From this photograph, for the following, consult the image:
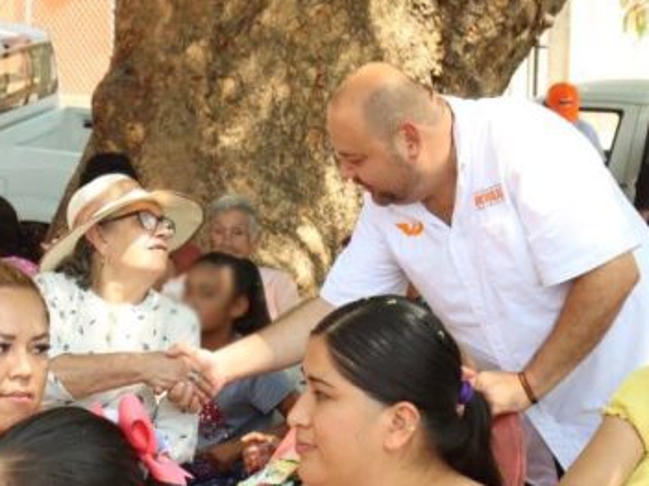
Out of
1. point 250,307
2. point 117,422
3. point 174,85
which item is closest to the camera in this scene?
point 117,422

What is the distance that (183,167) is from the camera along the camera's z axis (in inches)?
286

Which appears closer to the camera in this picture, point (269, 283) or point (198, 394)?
point (198, 394)

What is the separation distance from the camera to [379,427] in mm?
3341

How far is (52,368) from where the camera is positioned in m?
4.58

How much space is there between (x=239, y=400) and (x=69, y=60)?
48.7ft

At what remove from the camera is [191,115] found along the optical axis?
23.7ft

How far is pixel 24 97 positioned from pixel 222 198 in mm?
4789

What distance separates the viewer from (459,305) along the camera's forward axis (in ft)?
15.2

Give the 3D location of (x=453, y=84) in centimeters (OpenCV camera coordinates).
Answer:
(49, -61, 711)

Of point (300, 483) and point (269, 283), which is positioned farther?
point (269, 283)

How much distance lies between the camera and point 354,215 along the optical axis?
7.14m

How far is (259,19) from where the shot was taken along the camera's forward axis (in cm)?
712

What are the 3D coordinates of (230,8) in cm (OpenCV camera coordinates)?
(-37, -92, 717)

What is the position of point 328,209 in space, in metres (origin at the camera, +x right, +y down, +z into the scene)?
(0.01, -0.13, 7.11)

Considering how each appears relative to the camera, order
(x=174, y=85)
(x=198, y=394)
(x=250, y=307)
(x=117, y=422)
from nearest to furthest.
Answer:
(x=117, y=422) < (x=198, y=394) < (x=250, y=307) < (x=174, y=85)

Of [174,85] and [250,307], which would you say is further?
[174,85]

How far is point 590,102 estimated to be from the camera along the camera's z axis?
1140cm

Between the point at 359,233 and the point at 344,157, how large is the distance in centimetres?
39

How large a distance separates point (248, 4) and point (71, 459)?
13.8 feet

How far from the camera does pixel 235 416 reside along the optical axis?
5.70m

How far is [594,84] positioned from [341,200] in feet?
16.6

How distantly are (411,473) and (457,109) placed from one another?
1.40 metres
